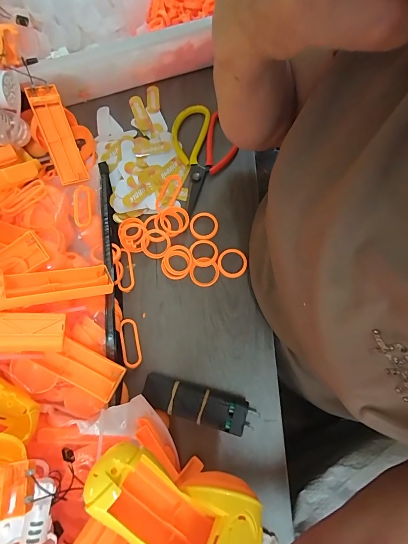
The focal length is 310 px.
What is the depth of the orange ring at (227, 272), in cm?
36.7
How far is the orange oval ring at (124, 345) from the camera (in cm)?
34.6
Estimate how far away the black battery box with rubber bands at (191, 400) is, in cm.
32.0
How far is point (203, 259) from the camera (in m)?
0.366
